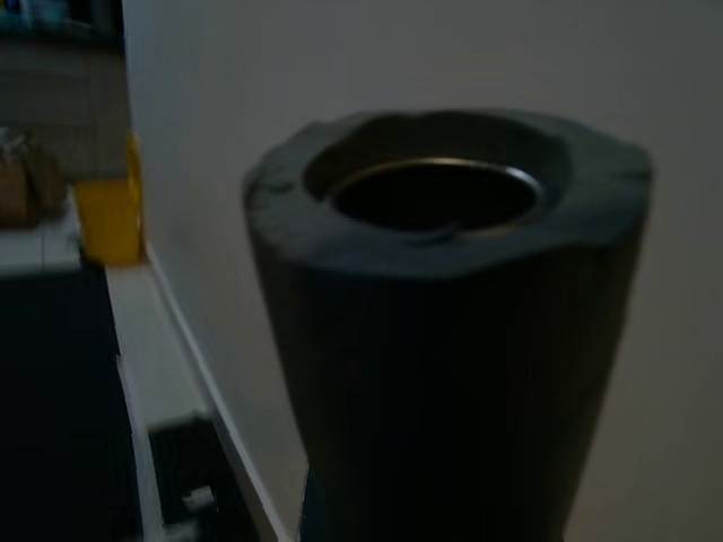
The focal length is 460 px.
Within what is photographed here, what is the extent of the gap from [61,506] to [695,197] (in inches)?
40.19

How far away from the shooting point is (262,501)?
77.6 centimetres

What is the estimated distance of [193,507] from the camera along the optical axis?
840 mm

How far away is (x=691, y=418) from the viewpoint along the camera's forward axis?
0.726 feet

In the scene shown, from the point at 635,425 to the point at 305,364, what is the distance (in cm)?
24.5

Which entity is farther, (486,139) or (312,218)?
(486,139)

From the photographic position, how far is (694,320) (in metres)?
0.215

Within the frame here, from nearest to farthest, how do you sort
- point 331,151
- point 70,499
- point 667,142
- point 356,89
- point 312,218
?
point 312,218
point 331,151
point 667,142
point 356,89
point 70,499

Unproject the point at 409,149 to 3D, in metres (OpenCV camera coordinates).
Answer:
(0.009, -0.024, 0.092)

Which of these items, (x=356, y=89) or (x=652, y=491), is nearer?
(x=652, y=491)

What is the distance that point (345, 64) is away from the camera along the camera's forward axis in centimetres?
42.6

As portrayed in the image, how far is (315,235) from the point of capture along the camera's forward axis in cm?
6.1

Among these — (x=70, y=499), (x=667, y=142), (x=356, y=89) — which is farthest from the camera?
(x=70, y=499)

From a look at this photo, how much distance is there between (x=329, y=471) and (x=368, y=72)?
0.379 meters

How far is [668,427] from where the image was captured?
0.757 feet

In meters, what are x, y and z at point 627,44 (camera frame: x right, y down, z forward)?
(0.128, -0.108, 0.223)

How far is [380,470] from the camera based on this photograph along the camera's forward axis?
0.070 metres

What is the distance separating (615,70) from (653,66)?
1.8 cm

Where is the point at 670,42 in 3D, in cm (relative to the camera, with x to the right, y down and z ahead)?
(13.8, -10.2, 20.7)

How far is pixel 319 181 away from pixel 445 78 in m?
0.278

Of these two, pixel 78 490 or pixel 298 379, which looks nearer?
pixel 298 379

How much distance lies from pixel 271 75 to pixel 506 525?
1.866 ft

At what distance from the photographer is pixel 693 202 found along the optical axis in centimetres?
20.8
